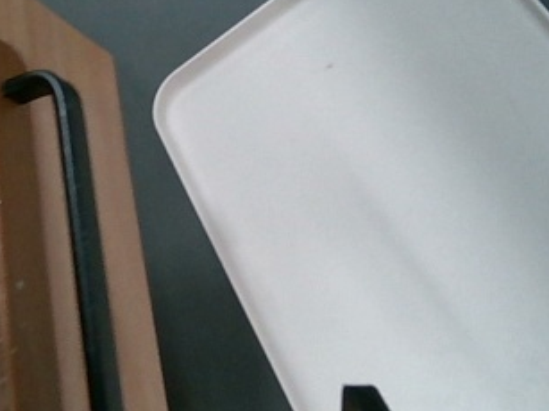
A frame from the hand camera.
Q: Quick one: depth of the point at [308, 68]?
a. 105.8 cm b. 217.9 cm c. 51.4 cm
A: c.
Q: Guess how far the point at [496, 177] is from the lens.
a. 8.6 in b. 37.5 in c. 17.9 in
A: c.
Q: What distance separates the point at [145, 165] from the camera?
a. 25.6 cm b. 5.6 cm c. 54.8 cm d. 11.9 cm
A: c.
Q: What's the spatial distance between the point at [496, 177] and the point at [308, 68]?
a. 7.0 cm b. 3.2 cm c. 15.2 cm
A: c.
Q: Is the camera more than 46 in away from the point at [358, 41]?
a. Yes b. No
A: b.
